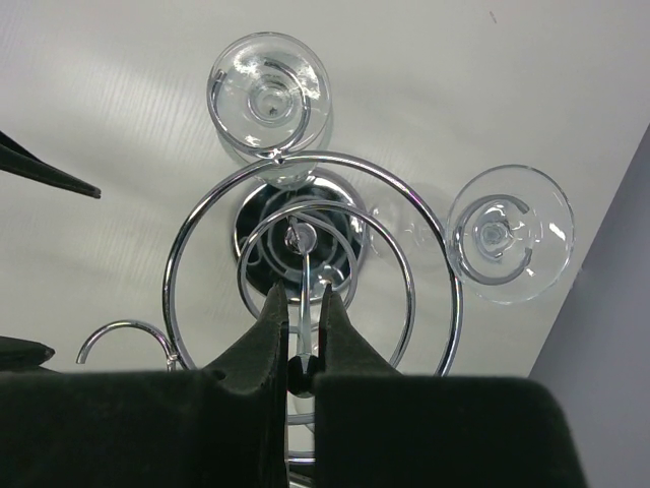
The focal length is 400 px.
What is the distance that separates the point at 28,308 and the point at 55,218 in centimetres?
10.3

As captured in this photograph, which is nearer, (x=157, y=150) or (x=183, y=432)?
(x=183, y=432)

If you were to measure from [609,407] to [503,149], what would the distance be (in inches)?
10.95

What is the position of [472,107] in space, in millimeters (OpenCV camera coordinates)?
(153, -147, 419)

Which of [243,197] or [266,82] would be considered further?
[243,197]

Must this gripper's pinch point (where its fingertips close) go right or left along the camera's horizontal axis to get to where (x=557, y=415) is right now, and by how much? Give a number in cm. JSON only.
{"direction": "right", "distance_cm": 2.5}

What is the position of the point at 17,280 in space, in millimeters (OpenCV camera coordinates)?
(-330, 36, 419)

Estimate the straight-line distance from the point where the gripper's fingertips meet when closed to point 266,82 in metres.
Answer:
0.10

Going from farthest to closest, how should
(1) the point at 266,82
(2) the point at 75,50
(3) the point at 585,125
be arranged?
(3) the point at 585,125 → (2) the point at 75,50 → (1) the point at 266,82

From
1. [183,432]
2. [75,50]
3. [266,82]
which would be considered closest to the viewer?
[183,432]

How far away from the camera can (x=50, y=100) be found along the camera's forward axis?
398 millimetres

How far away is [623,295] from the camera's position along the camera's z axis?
41.6 centimetres

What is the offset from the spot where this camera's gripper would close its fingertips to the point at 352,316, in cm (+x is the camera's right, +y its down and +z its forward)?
(3.4, 5.8, 29.1)

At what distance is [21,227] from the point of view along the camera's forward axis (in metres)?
0.41

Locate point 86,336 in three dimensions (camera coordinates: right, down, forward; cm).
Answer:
(-26.2, 9.8, 43.0)

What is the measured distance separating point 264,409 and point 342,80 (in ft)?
1.31

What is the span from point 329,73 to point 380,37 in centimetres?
6.4

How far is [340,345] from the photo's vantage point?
0.09 metres

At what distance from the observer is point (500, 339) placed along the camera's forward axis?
0.45 metres

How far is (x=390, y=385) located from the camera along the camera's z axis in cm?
3.3

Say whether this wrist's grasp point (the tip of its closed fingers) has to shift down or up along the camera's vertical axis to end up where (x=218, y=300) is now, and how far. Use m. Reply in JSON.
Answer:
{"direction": "down", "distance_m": 0.039}

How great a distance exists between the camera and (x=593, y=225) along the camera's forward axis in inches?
17.37

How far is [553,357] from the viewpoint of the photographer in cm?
46.2

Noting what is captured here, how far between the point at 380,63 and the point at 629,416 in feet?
1.36

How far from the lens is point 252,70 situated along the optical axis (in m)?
0.18

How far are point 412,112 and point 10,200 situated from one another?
1.406 ft
